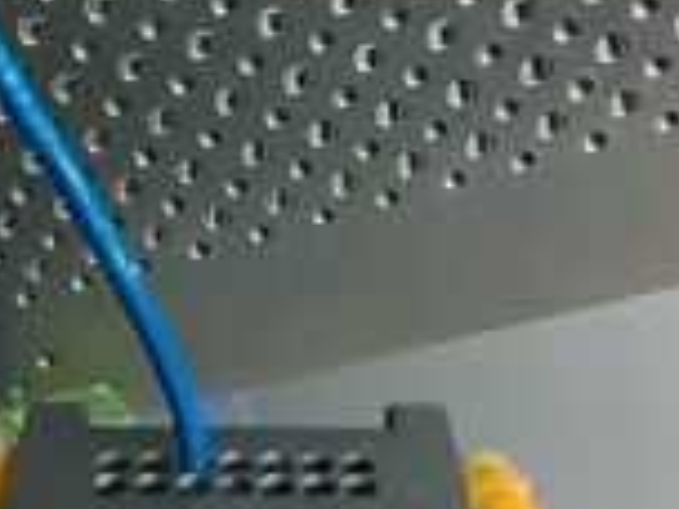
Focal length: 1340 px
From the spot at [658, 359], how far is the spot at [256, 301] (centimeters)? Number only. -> 40.7
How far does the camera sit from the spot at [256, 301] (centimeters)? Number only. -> 42.8
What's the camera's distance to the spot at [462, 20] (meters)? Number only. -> 0.357
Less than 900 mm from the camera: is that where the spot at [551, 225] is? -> Yes
